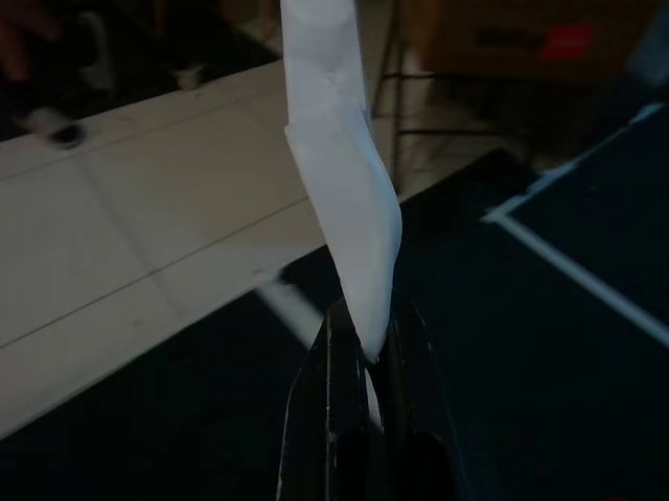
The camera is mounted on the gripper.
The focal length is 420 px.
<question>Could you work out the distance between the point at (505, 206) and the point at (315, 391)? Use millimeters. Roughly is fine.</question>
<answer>1235 mm</answer>
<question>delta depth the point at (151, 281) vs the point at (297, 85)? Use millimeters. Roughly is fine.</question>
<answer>877 mm</answer>
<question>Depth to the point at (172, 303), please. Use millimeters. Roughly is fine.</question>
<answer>935 mm</answer>
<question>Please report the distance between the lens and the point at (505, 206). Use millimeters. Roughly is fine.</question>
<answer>1201 mm</answer>
